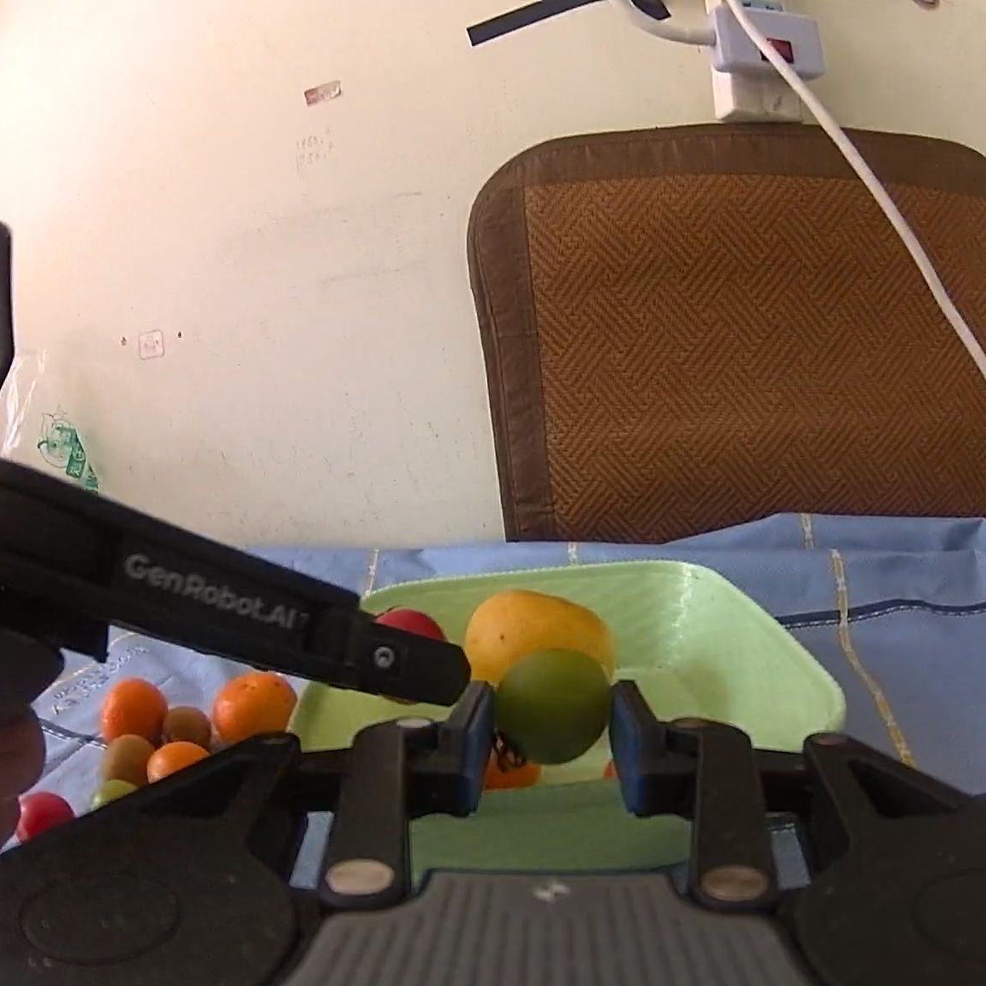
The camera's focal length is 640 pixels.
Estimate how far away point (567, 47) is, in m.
0.333
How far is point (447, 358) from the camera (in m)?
0.426
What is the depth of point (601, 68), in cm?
33.4
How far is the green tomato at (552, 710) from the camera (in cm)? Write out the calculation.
True size ≈ 2.6 cm
Edge pixels: (552, 651), (552, 765)
Size in pixels = 765 - 651 = 114 px
Distance from the camera = focal length · true size / size in pixels = 640 · 2.6 / 114 = 14.6 cm
